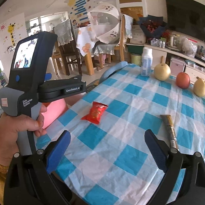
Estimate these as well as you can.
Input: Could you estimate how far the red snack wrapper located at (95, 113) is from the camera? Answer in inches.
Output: 10.0 inches
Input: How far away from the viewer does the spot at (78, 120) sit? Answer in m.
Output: 0.271 metres
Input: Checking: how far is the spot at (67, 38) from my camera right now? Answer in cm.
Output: 102.2 centimetres
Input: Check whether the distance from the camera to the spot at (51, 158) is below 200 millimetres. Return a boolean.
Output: true
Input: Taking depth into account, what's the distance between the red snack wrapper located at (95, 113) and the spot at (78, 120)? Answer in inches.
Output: 2.3 inches
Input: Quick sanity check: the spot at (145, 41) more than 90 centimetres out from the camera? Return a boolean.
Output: true
